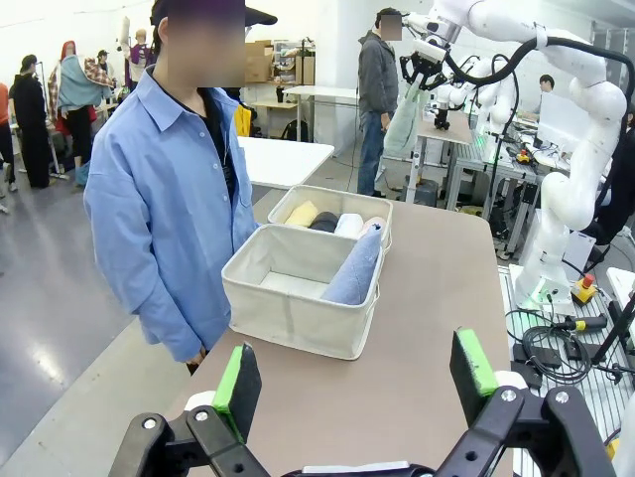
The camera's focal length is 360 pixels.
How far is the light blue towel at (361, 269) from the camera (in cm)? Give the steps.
Physical size ≈ 6.1 cm
Edge pixels: (346, 260), (372, 277)
Size in the image = sqrt((372 - 346)^2 + (277 - 260)^2) = 31 px
Distance from the camera = focal length * physical size / size in the image = 360 * 6.1 / 31 = 70.8 cm
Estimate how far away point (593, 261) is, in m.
2.068
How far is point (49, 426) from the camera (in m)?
1.210
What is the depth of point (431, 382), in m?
0.624
